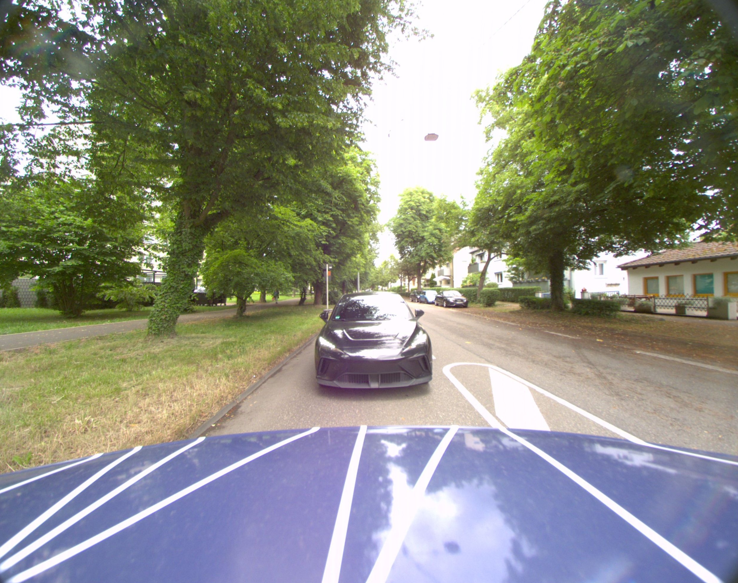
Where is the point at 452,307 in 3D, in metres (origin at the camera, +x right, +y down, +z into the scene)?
(7.00, 1.35, 22.89)

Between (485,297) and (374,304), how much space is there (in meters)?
18.0

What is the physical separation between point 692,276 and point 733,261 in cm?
179

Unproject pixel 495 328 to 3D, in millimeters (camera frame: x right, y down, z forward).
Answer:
(5077, 1474, 10967)

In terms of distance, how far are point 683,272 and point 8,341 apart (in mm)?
27906

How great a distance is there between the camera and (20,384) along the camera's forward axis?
398 cm

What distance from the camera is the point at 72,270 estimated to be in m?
12.6

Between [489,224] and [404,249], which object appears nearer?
[489,224]

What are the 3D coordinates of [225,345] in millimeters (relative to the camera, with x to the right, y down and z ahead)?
(-3824, 1439, 7108)

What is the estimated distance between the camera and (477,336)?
9123 millimetres

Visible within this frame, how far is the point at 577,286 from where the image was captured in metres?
21.4

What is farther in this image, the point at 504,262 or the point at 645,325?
the point at 504,262

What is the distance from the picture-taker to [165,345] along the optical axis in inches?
250

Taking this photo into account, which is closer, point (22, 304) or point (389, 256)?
point (22, 304)

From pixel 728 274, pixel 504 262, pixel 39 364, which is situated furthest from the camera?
pixel 504 262

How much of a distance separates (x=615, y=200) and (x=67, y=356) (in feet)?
57.2

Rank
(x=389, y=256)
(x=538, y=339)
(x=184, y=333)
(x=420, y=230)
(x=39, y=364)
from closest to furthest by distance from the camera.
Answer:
(x=39, y=364) < (x=538, y=339) < (x=184, y=333) < (x=420, y=230) < (x=389, y=256)

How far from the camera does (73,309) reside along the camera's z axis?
41.5ft

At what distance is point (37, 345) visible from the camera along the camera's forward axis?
6.86 m

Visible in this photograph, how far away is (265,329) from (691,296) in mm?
21220

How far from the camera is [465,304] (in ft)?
69.5

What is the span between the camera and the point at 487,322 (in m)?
12.6

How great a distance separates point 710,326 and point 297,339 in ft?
48.8
